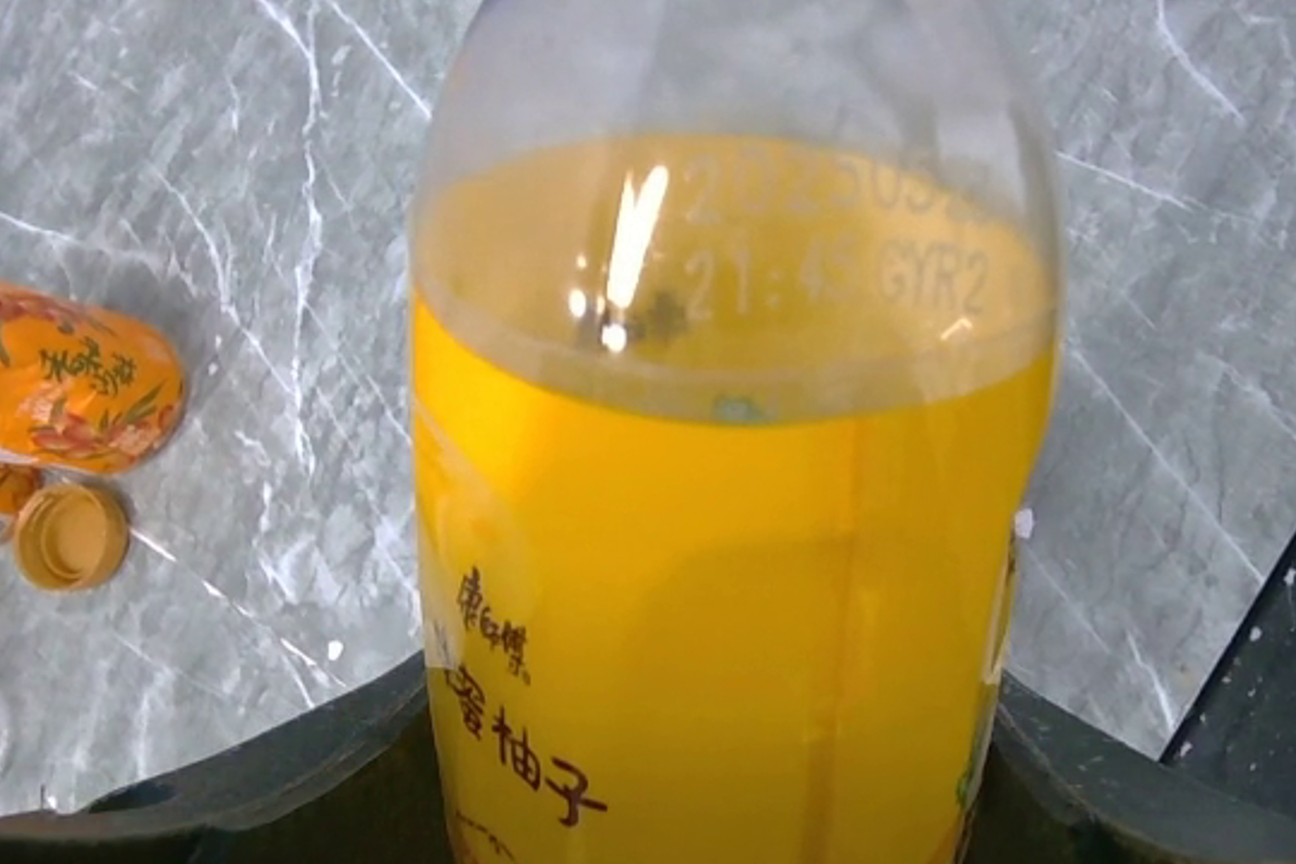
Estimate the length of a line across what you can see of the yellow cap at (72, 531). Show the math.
Physical size ≈ 3.9 cm
Opposite edges: (72, 486), (72, 589)
Apparent size = 589 − 486 = 103 px
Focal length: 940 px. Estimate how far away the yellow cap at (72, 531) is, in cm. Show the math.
Distance from the camera = focal length × physical size ÷ apparent size = 940 × 3.9 ÷ 103 = 35.6 cm
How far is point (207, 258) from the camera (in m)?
0.365
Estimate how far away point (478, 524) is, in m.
0.082
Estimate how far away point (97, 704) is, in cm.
35.1
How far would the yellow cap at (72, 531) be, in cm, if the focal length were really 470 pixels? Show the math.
Distance from the camera = focal length × physical size ÷ apparent size = 470 × 3.9 ÷ 103 = 17.8 cm
